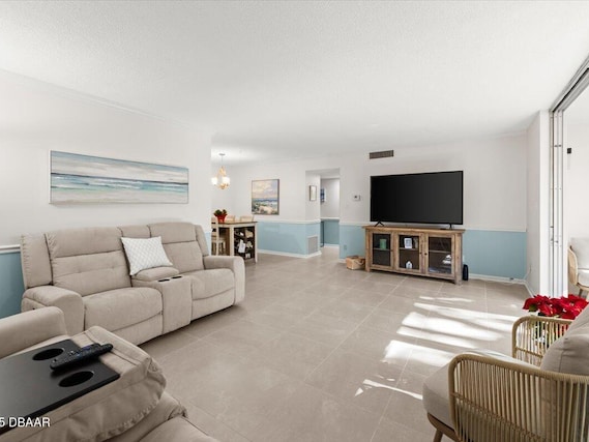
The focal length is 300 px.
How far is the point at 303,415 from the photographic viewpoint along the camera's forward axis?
5.77ft

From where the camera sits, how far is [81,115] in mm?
3112

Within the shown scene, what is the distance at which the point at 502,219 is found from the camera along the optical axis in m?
4.69

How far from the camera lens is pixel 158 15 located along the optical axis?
5.99 ft

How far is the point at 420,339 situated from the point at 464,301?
1.46m

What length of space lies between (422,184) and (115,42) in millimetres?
4612

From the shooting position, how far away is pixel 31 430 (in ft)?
2.80

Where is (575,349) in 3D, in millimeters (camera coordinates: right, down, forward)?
(953, 436, 996)

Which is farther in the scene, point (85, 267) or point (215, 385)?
point (85, 267)

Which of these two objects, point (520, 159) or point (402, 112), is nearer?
point (402, 112)

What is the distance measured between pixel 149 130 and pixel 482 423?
4.10m

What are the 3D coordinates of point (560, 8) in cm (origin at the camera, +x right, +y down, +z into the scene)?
(157, -126, 174)

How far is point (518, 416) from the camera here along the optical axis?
3.64 ft

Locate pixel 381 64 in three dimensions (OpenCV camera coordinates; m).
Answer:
(0.71, -1.27, 2.41)

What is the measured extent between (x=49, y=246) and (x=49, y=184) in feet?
2.17

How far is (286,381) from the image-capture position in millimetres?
2087

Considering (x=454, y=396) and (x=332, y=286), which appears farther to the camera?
(x=332, y=286)

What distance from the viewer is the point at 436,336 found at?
277 cm

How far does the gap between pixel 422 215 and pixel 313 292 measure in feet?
7.87

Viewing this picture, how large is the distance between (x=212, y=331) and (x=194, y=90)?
2.39m

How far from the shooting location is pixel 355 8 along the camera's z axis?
1.75 meters

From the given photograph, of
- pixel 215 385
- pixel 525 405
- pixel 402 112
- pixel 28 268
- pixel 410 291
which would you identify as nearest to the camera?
pixel 525 405

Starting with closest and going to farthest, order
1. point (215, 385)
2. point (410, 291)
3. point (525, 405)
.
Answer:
point (525, 405), point (215, 385), point (410, 291)
